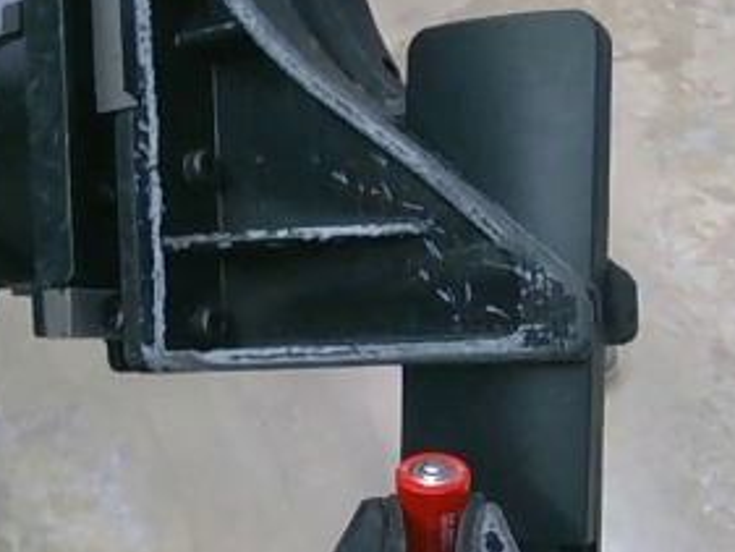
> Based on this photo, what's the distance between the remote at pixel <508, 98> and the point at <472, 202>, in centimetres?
2.1cm
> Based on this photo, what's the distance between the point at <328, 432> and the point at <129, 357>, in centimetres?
27.3cm
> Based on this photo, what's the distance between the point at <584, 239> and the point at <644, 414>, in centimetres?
27.1cm
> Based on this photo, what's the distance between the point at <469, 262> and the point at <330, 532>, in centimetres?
27.9cm
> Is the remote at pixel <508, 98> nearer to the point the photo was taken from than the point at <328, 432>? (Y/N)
Y
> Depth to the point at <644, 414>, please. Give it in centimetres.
42.9cm
